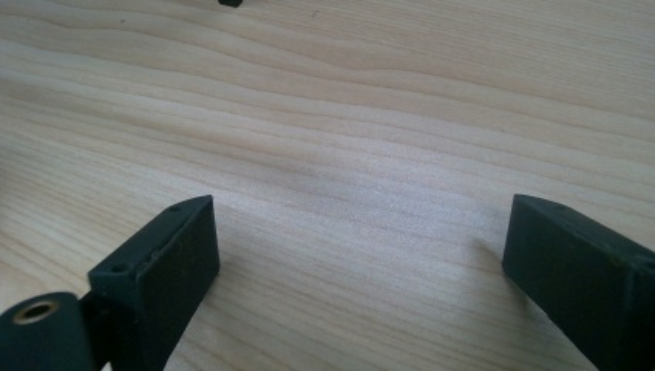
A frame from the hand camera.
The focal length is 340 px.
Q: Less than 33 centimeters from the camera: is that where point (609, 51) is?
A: yes
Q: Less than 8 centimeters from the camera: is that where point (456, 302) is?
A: no
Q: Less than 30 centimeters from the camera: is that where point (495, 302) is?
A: yes
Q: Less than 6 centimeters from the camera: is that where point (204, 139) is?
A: no
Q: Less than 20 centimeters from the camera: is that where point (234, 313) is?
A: yes
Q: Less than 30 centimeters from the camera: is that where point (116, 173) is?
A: yes
